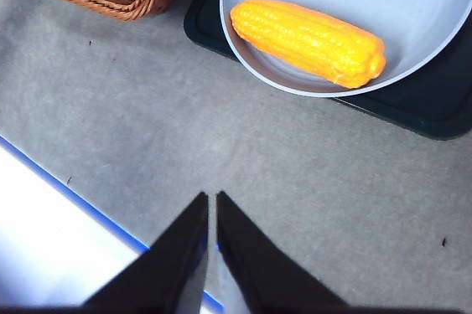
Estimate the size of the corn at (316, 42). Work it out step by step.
Physical size ~ 13.0 cm
Opposite edges: (234, 7), (381, 70)
Apparent size = sqrt((381 - 234)**2 + (70 - 7)**2) = 160 px
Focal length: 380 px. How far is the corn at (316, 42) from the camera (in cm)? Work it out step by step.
Distance from the camera = focal length * physical size / apparent size = 380 * 13.0 / 160 = 30.9 cm
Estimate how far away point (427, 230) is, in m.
0.265
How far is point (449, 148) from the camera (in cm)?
27.1
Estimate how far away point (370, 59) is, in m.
0.265
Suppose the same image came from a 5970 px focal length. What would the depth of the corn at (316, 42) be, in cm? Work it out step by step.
Distance from the camera = focal length * physical size / apparent size = 5970 * 13.0 / 160 = 485.1 cm
